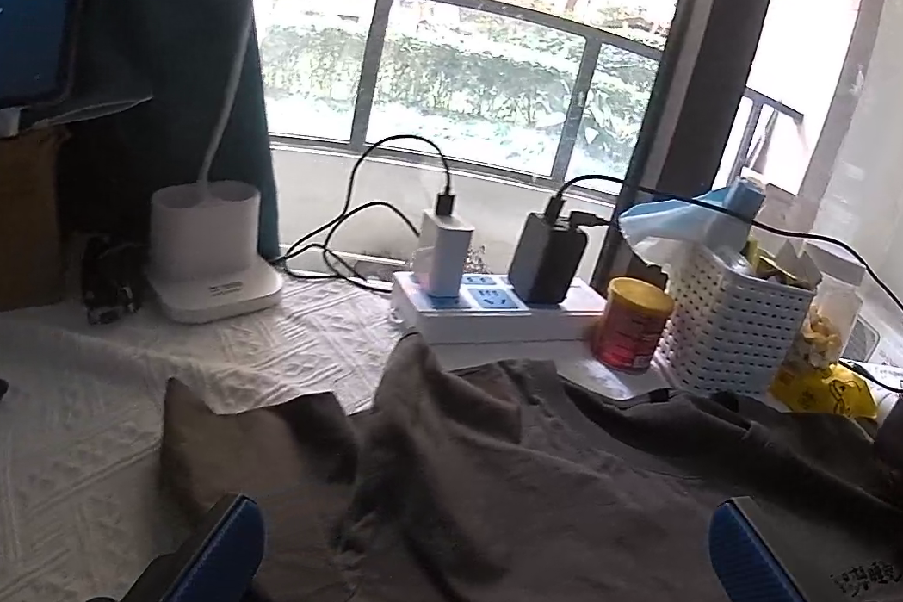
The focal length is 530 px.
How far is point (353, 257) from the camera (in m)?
0.466
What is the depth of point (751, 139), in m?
1.896
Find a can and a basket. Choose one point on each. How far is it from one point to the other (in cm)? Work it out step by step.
Can: at (634, 329), depth ~ 39.7 cm
Basket: at (735, 329), depth ~ 36.8 cm
Offset in the image plane ~ 7.2 cm
Depth offset = 39.7 - 36.8 = 2.9 cm
Distance = sqrt(offset in the image plane**2 + depth offset**2) = sqrt(7.2**2 + 2.9**2) = 7.8 cm
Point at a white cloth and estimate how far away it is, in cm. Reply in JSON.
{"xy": [62, 468], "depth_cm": 19.6}
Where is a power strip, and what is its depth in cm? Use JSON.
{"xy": [491, 311], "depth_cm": 39.5}
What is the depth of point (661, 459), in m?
0.320
